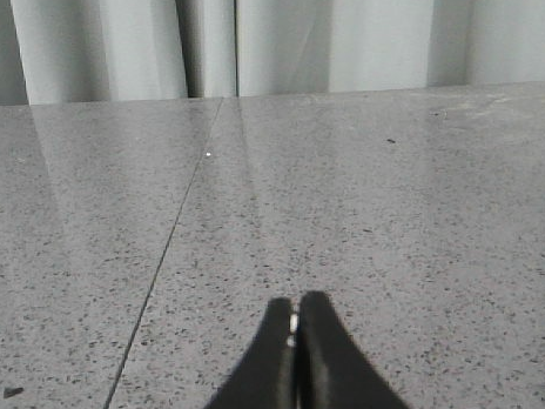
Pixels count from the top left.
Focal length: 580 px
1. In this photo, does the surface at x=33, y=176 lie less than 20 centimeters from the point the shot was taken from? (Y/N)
N
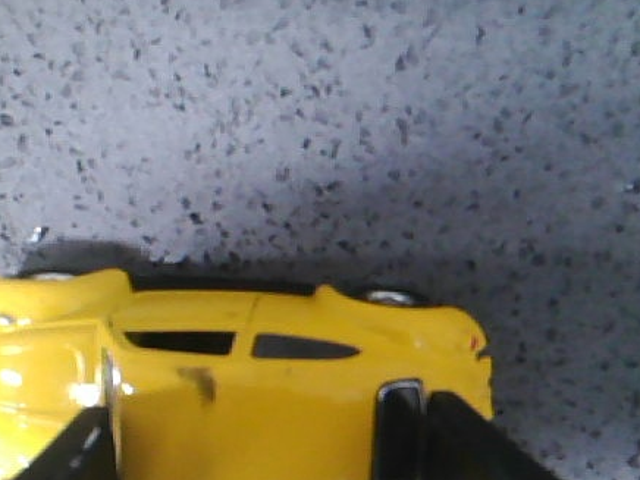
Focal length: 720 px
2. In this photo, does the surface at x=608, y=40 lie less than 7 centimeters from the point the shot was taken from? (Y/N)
N
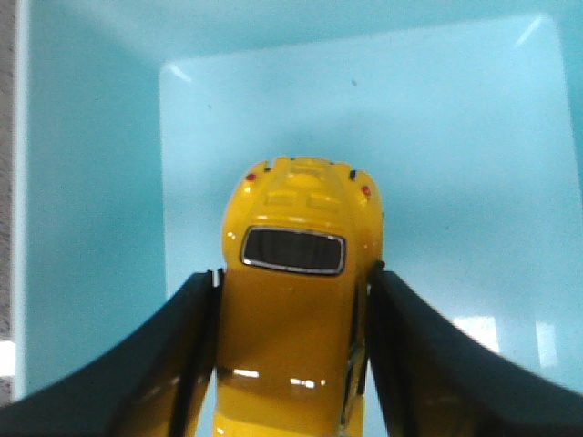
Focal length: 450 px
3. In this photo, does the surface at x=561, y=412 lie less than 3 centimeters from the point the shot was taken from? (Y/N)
N
